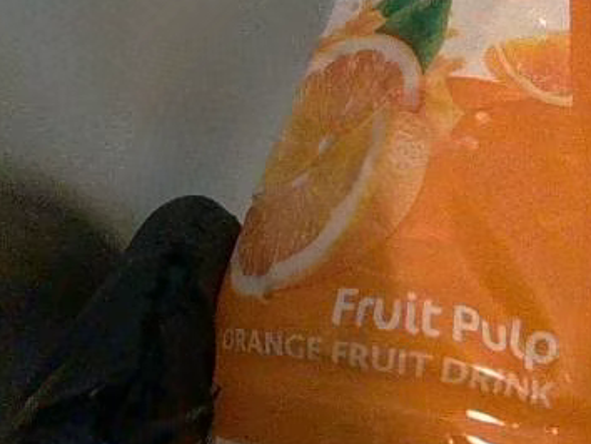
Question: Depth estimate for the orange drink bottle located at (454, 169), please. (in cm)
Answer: 6.9

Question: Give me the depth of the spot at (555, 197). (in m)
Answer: 0.069

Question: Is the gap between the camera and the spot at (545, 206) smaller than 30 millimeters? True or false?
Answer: false

